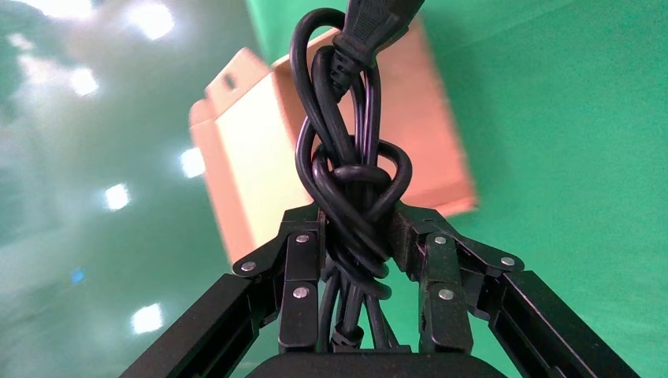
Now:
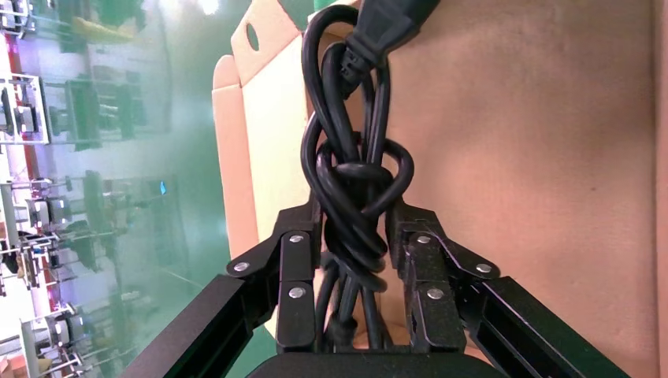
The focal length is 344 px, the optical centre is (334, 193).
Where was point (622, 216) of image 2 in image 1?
[447, 117]
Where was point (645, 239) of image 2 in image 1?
[458, 124]
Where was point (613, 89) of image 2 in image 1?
[428, 65]
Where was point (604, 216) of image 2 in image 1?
[441, 119]
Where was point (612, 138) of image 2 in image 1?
[434, 85]
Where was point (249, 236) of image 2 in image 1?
[243, 217]
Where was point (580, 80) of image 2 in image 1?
[416, 64]
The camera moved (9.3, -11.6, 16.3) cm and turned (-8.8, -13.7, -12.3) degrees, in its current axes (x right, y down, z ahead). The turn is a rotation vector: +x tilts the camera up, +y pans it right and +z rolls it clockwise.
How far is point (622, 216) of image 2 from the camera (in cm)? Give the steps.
Match in image 1: (447, 117)
Lens distortion: small
With the camera's turn undone = (447, 117) rotated by (8.8, 13.7, 12.3) degrees = (579, 86)
Disparity in y = 86 − 216 = -130 px
Pixels from centre = 86 − 193 = -107 px
Depth = (focal length × move down − pixels from centre × move ahead) / disparity = (344 × (-11.6) − (-107) × 16.3) / (-130) = (-3990.4 − (-1744.1)) / (-130) = -2246.3 / (-130) = 17.3 cm
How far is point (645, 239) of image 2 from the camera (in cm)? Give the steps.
Match in image 1: (458, 124)
Lens distortion: small
With the camera's turn undone = (458, 124) rotated by (8.8, 13.7, 12.3) degrees = (590, 97)
Disparity in y = 97 − 239 = -142 px
Pixels from centre = 97 − 193 = -96 px
Depth = (focal length × move down − pixels from centre × move ahead) / disparity = (344 × (-11.6) − (-96) × 16.3) / (-142) = (-3990.4 − (-1564.8)) / (-142) = -2425.6 / (-142) = 17.1 cm
